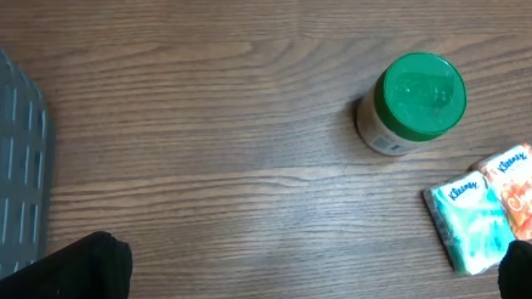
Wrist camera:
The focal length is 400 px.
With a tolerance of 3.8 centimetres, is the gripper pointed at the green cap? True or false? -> False.
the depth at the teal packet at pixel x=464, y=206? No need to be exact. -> 33 centimetres.
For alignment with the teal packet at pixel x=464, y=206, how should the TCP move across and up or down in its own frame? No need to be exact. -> Right: 13 centimetres, down: 14 centimetres.
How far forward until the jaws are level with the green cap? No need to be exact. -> 20 centimetres.
